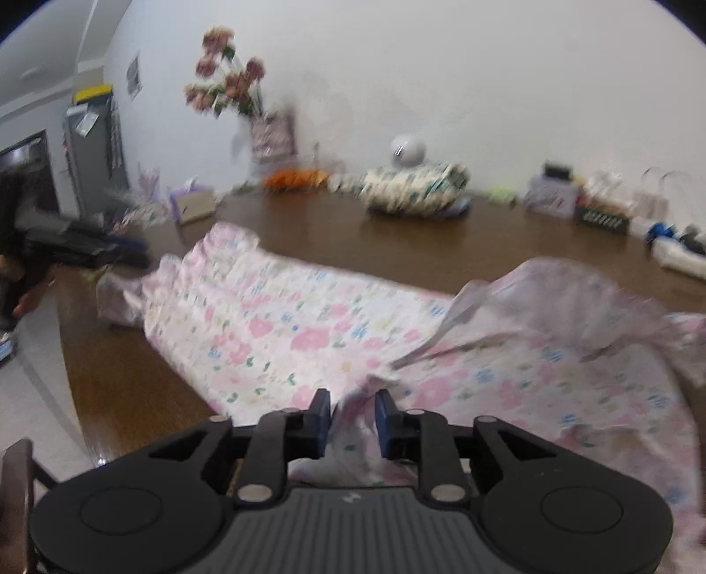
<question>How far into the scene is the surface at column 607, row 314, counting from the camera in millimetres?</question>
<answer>171 mm.</answer>
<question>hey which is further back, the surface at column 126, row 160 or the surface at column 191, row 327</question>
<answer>Probably the surface at column 126, row 160.</answer>
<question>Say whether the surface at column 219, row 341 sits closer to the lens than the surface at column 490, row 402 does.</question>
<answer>no</answer>
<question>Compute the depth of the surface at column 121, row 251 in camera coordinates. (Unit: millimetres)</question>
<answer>279 mm from the camera.</answer>
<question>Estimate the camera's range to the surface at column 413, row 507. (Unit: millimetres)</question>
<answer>Around 52 mm.</answer>
